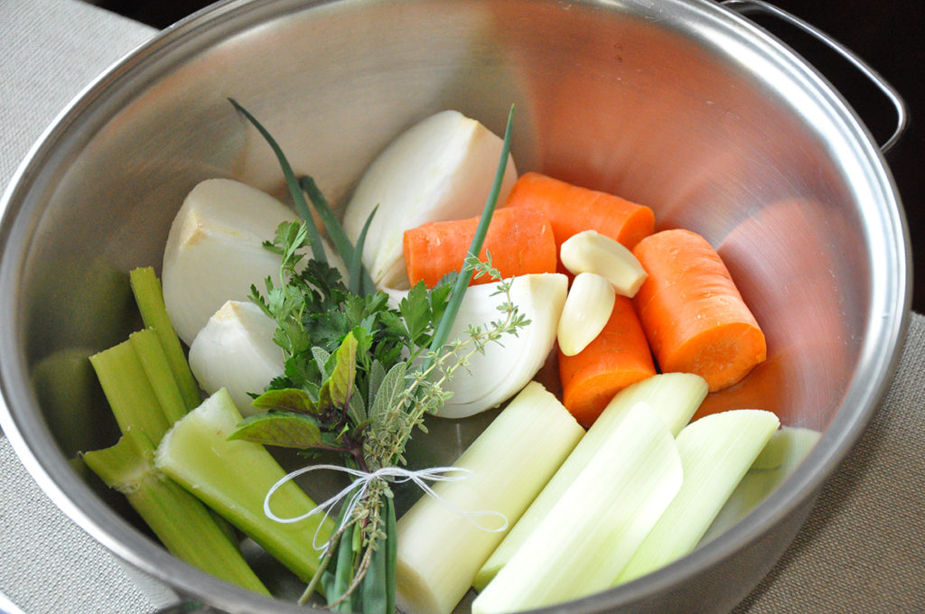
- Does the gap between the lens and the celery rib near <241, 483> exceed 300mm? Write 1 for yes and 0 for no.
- 1
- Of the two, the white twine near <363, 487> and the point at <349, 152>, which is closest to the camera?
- The white twine near <363, 487>.
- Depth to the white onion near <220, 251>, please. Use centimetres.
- Approximately 49.7cm.
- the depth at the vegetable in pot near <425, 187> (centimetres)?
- Approximately 53.8cm.
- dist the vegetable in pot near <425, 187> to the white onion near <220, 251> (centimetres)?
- Approximately 10.0cm.
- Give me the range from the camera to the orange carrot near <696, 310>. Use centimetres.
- Approximately 49.9cm.
